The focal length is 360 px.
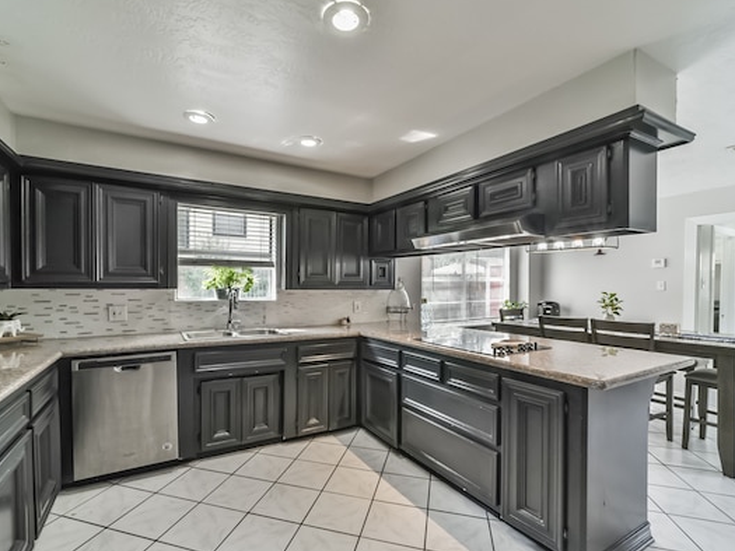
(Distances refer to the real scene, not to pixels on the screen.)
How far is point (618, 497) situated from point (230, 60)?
294 centimetres

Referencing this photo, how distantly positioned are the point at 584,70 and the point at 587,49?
0.20 metres

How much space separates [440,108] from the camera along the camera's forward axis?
2.45 meters

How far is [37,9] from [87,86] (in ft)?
2.06

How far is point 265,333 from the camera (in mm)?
3192

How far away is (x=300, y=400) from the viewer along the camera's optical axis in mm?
3036

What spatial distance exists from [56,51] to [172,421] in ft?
7.70

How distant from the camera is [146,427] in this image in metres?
2.44

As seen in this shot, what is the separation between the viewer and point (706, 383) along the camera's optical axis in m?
3.00

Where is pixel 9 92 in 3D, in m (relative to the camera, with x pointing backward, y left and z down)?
(-2.09, 2.21, -1.12)

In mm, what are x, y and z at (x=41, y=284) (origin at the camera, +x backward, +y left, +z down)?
(-2375, 2281, 65)

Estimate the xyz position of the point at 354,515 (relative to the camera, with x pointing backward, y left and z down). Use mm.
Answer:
(-2076, 80, 1391)

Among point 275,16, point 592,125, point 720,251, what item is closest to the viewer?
point 275,16

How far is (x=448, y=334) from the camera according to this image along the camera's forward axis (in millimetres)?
2978

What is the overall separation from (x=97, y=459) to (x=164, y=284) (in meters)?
1.28

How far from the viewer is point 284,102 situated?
7.60 feet

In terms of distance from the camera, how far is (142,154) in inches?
110

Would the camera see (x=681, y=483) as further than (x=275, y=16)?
Yes

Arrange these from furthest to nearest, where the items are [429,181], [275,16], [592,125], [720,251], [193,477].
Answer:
[720,251]
[429,181]
[193,477]
[592,125]
[275,16]

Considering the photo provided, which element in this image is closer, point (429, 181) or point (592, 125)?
point (592, 125)

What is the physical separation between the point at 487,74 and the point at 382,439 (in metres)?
2.75

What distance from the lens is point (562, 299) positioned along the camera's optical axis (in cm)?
589

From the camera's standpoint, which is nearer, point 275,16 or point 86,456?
point 275,16
